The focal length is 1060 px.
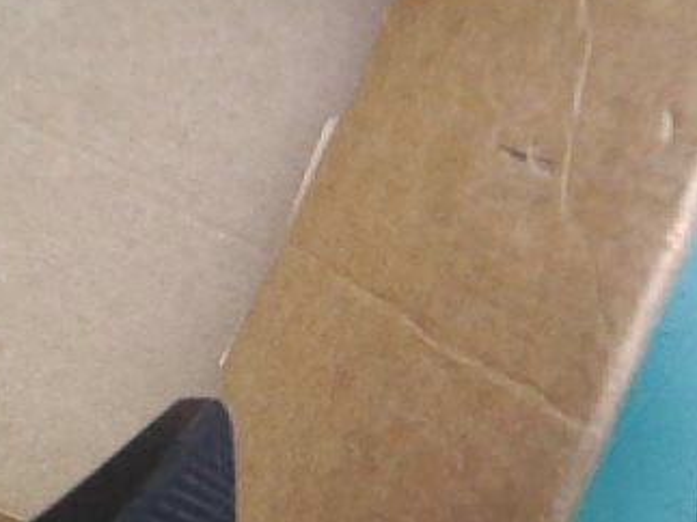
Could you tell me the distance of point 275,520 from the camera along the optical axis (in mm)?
197

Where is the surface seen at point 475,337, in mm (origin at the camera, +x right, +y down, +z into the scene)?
(20, 12, 163)

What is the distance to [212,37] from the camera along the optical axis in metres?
0.253

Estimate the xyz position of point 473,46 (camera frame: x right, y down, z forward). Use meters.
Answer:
(0.023, -0.039, 0.191)

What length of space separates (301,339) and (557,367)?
0.253ft

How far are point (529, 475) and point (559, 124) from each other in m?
0.053

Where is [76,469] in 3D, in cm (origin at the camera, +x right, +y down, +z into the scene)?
(-6.3, 4.8, 26.2)

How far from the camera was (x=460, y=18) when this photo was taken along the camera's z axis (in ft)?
0.653

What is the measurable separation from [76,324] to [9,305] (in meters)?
0.017

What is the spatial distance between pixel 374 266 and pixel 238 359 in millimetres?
58

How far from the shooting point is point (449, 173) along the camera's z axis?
0.184 m

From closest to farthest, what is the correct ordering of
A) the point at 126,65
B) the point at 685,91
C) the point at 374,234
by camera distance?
the point at 685,91 → the point at 374,234 → the point at 126,65

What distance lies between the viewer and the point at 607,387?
13.9 cm

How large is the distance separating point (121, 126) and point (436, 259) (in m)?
0.109

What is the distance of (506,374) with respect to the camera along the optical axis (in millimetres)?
155

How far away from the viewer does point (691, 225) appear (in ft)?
0.447

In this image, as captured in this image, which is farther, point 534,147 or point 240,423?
point 240,423

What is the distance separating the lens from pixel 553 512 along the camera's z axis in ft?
0.462

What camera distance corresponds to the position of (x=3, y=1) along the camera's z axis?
26.2 centimetres

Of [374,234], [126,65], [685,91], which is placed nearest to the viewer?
[685,91]

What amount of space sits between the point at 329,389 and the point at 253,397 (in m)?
0.034

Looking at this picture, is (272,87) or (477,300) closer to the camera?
(477,300)
